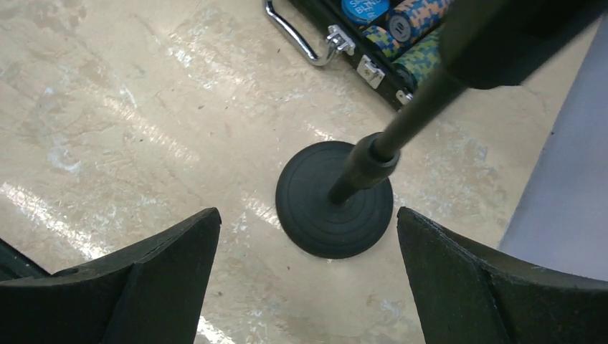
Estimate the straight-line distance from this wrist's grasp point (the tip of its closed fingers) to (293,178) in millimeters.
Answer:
139

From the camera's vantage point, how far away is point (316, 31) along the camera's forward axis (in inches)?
13.20

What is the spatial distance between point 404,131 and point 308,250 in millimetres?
183

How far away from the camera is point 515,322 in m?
0.063

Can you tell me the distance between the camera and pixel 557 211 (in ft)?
0.999

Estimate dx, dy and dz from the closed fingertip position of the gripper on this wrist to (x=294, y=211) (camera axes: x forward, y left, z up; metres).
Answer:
(0.128, 0.012, -0.005)

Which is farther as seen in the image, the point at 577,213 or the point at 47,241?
the point at 577,213

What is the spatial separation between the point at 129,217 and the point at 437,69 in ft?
0.924

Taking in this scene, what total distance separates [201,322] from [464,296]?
24.0 centimetres

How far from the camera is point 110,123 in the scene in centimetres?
29.4

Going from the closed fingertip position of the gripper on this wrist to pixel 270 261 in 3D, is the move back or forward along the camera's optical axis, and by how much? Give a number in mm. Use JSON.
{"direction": "forward", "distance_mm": 130}

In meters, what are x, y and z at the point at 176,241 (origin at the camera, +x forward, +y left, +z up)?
(0.100, 0.043, -0.021)

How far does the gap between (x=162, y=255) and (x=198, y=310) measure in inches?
1.68

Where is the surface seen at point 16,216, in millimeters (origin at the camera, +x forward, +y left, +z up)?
(267, 255, -35)

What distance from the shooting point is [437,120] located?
32.7 cm

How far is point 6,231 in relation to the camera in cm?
26.4

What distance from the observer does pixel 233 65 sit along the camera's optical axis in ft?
1.049

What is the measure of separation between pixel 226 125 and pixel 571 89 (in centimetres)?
39.4

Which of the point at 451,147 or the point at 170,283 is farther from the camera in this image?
the point at 451,147

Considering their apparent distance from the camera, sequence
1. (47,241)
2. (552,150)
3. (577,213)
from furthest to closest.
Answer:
1. (552,150)
2. (577,213)
3. (47,241)

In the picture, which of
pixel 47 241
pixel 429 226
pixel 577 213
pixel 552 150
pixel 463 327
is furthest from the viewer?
pixel 552 150

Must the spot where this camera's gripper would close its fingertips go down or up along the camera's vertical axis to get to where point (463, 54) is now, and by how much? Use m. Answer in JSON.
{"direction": "up", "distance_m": 0.052}

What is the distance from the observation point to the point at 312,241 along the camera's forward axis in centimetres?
27.3

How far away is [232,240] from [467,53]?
25.2 cm

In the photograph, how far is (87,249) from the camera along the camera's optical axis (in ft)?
0.874

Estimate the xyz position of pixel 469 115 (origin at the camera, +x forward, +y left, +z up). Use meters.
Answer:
(0.332, -0.171, 0.065)

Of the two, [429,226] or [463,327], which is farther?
[429,226]
